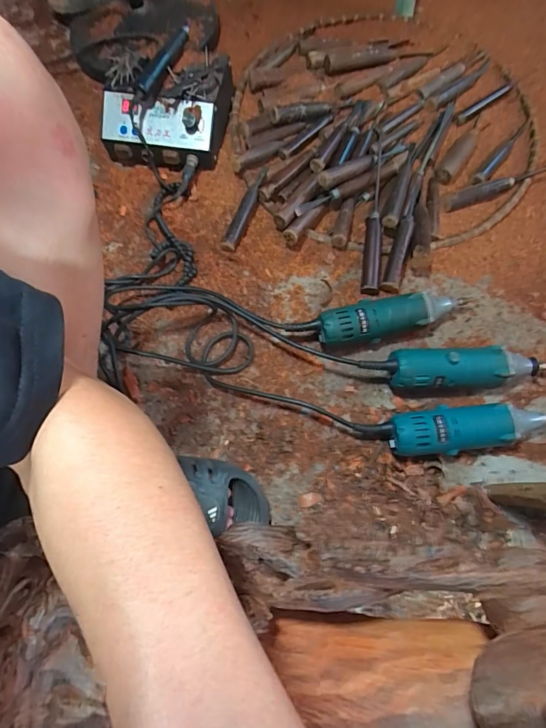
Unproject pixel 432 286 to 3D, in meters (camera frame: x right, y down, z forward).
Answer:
(0.239, -0.117, 0.604)

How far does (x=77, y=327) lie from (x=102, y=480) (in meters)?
0.148

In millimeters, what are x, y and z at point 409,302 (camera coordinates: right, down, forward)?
(181, -82, 534)

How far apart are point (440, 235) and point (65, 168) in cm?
55.3

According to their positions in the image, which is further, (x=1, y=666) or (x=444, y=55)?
(x=444, y=55)

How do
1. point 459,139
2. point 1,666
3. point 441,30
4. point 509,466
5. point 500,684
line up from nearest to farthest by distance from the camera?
1. point 500,684
2. point 1,666
3. point 509,466
4. point 459,139
5. point 441,30

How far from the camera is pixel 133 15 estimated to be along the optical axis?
0.736m

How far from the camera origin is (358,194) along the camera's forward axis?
635 mm

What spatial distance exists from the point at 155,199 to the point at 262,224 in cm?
18.4

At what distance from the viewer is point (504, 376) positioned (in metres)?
0.508

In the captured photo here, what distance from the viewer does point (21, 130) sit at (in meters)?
0.181

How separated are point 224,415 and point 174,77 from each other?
1.690 ft

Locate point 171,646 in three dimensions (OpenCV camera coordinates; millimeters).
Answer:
(-32, 89, 128)

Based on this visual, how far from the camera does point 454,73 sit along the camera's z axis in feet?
2.343

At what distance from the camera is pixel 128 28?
2.433 ft

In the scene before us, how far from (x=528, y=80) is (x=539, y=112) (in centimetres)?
7.8

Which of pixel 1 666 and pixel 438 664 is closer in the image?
pixel 438 664

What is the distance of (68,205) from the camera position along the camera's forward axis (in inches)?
8.67

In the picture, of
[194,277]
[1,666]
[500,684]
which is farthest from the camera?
[194,277]

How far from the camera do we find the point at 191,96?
0.612m

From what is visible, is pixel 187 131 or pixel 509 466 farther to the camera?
pixel 187 131

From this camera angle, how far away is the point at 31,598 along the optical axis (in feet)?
0.977
